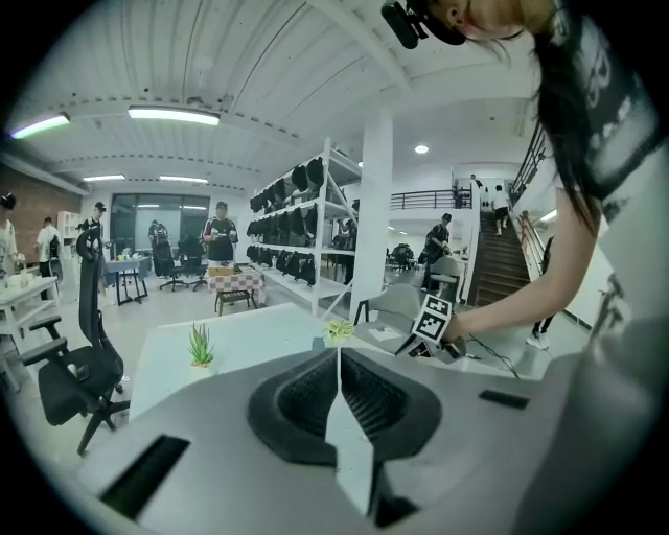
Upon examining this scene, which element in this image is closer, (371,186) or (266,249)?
(371,186)

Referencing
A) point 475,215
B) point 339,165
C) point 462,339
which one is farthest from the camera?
point 475,215

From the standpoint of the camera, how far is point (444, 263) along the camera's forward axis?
2.14 meters

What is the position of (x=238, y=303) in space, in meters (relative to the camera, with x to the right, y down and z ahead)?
(-1.621, 0.596, 2.359)

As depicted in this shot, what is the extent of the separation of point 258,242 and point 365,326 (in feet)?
6.75

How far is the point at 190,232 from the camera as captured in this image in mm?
3834

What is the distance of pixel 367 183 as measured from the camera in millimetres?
1445

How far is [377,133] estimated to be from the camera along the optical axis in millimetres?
1321

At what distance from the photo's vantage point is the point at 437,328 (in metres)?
0.29

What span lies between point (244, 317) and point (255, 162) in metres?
3.93

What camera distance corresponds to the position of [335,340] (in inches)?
16.82

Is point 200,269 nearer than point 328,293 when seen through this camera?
No

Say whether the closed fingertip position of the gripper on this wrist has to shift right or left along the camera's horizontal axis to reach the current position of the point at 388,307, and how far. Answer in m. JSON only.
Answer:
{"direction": "right", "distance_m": 0.464}

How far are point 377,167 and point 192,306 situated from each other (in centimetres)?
320.1

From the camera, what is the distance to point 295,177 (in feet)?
4.39

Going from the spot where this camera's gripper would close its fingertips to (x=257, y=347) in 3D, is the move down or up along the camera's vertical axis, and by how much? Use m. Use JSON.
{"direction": "down", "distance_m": 0.187}

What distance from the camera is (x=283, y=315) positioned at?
66.0 cm

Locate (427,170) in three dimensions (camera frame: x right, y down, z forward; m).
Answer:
(3.957, -4.242, 5.677)

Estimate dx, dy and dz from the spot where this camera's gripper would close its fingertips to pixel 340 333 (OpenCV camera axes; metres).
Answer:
(0.004, 0.141, 0.333)

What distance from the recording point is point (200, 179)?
2885mm

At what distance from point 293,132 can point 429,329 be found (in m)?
3.11

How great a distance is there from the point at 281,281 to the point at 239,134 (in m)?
2.71

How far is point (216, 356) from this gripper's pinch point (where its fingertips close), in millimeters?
449

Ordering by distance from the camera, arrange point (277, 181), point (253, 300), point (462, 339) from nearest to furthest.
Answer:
point (462, 339), point (277, 181), point (253, 300)

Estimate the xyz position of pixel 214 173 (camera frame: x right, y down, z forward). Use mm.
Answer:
(-3288, -2558, 3278)

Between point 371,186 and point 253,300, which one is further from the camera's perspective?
point 253,300

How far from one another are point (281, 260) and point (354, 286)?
82.3 centimetres
